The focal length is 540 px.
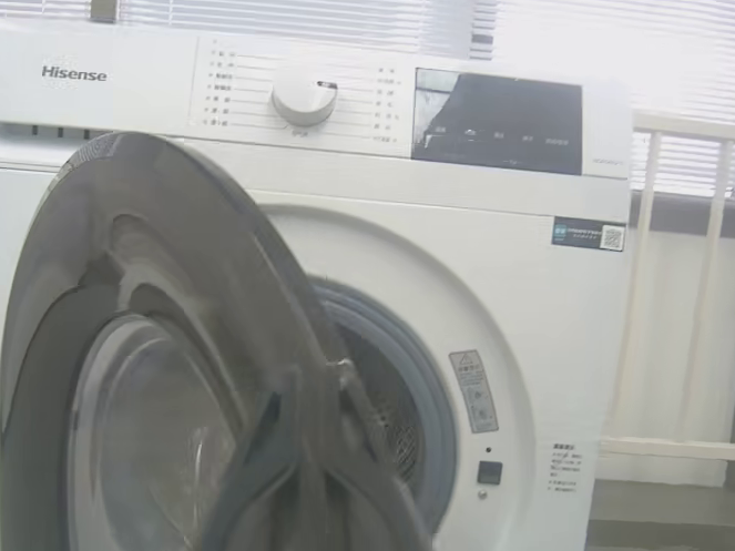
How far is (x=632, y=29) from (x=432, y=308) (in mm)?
1356

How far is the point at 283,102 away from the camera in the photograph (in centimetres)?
46.6

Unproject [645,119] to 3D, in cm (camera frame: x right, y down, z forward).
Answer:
(67.1, -37.5, 139.5)

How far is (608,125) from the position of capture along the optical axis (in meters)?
0.518

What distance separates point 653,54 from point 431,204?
1.335m

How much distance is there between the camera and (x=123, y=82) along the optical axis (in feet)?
1.545

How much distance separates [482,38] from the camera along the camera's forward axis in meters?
1.478

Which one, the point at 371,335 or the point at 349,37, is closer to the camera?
the point at 371,335

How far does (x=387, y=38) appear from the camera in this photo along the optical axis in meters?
1.454

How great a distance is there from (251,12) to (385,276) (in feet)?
3.878

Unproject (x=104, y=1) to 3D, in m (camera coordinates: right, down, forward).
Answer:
(-0.663, -0.693, 1.376)

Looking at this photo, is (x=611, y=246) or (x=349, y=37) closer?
(x=611, y=246)

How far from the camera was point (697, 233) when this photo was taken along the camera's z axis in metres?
1.554

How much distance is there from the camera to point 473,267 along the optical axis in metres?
0.497

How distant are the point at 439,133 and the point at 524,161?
80 mm

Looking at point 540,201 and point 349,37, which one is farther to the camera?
point 349,37

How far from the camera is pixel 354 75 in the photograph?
49.1 centimetres

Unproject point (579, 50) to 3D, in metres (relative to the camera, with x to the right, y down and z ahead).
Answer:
(0.547, -0.581, 1.500)

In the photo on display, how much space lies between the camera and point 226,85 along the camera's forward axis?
48.0 cm

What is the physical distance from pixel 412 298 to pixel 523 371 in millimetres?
121

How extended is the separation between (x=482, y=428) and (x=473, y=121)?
28.3cm
